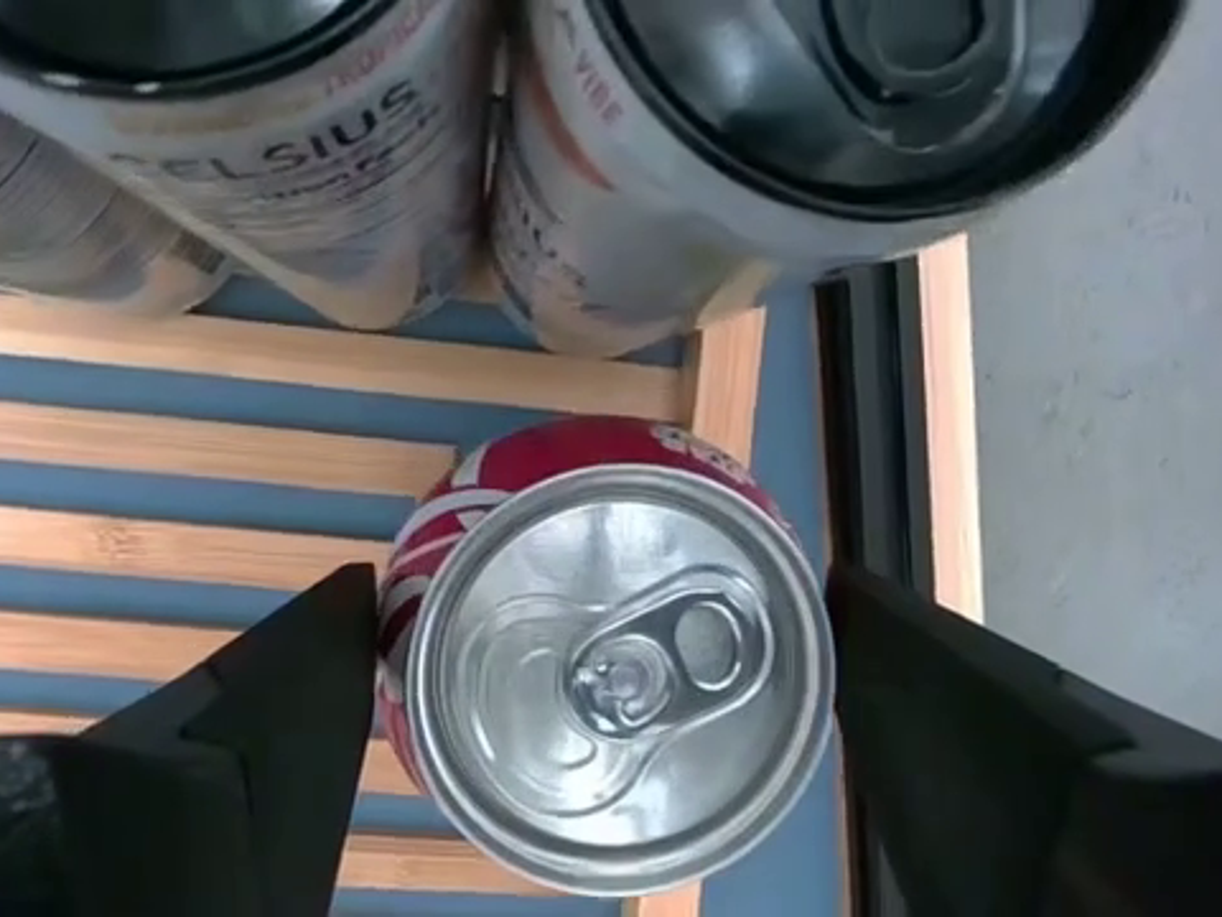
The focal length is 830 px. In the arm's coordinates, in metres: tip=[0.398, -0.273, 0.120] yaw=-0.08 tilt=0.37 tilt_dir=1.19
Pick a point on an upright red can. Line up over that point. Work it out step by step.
Upright red can: at (609, 676)
Going straight down, the gripper lands at: (601, 604)
Offset right in the picture ~ -0.002 m
Offset up in the picture ~ -0.006 m
Picture right, in the arm's axes = (cos(yaw), sin(yaw)) = (cos(-0.08), sin(-0.08)) = (0.997, -0.080)
Picture up, in the arm's axes = (-sin(yaw), cos(yaw)) = (0.080, 0.997)
Move = offset right * picture right + offset up * picture up = -0.002 * (0.997, -0.080) + (-0.006) * (0.080, 0.997) = (-0.002, -0.006) m
Goal = tip + move = (0.398, -0.273) + (-0.002, -0.006) = (0.396, -0.279) m
Distance to move = sqrt((-0.002)**2 + (-0.006)**2) = 0.006 m
Lined up to begin with (within 0.02 m)? 0.006 < 0.02, so yes
